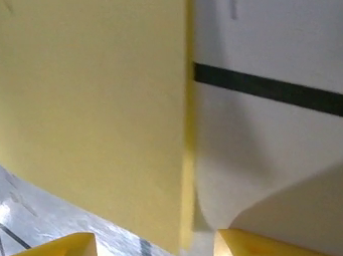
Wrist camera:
* **sideways and up-down gripper shift to the paper at (65, 30):** left by 0.02m, up by 0.04m
* **TCP advance needed to reach the paper at (65, 30):** 0.03m
